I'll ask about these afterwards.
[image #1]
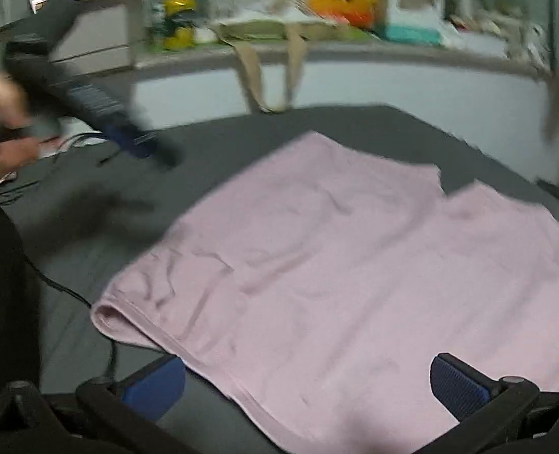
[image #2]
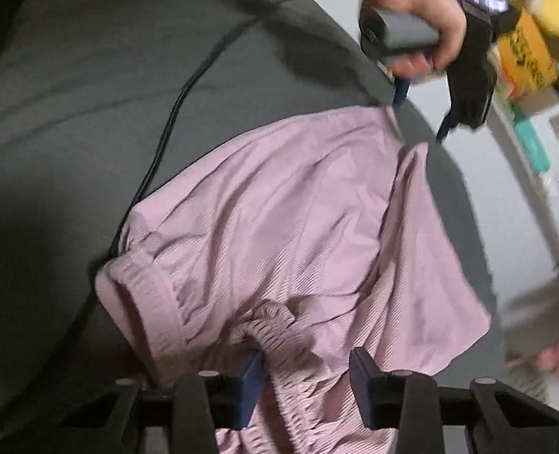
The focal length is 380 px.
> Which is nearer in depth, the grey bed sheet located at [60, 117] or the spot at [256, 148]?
the grey bed sheet located at [60, 117]
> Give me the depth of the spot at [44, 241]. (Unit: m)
0.140 m
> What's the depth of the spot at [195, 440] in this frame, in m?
0.060 m
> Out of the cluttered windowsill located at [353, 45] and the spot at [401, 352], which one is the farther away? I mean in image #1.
the cluttered windowsill located at [353, 45]
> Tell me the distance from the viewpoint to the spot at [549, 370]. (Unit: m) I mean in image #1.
0.252 m
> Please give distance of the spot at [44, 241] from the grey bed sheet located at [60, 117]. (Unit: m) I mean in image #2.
0.067 m
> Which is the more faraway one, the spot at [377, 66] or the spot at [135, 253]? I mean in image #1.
the spot at [377, 66]
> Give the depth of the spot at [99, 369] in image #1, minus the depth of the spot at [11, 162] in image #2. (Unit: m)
0.137 m
